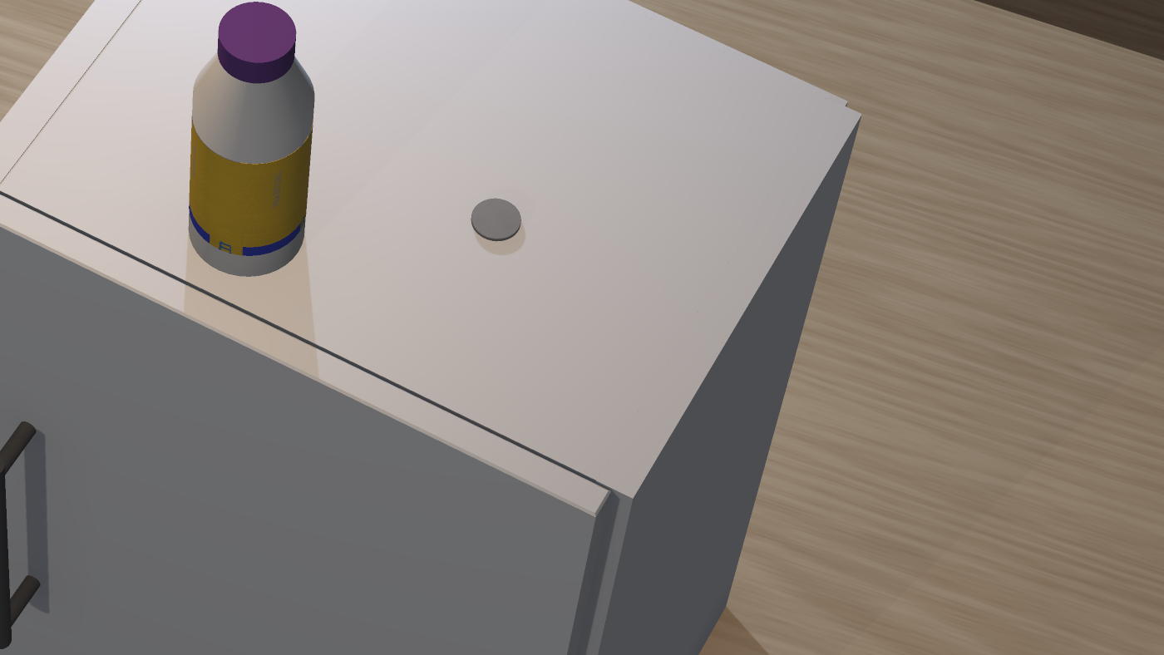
### From the camera's point of view, is the bottle at column 251, row 145 or the surface at column 1065, row 560 farther away?
The surface at column 1065, row 560 sits farther back.

### From the camera's point of view, is the coin at column 495, row 219 or the surface at column 799, row 66 farther away?
The surface at column 799, row 66 sits farther back.

### Checking: how far is the surface at column 341, row 399 from my camera right now?
Its depth is about 1.51 meters.

### how far apart the coin at column 495, row 219 and the bottle at column 251, row 145
Approximately 0.14 meters.

